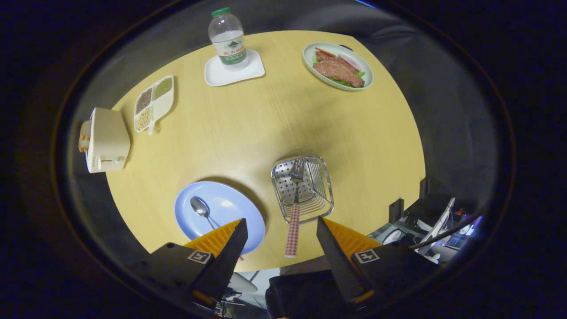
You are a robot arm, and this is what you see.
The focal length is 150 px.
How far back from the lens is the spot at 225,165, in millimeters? 277 mm
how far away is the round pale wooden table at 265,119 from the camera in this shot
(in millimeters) 285 mm
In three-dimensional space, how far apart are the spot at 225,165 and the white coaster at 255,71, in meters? 0.253 m
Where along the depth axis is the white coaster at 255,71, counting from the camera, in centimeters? 27.4 cm
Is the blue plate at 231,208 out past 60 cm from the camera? no
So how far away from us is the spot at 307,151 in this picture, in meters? 0.292 m
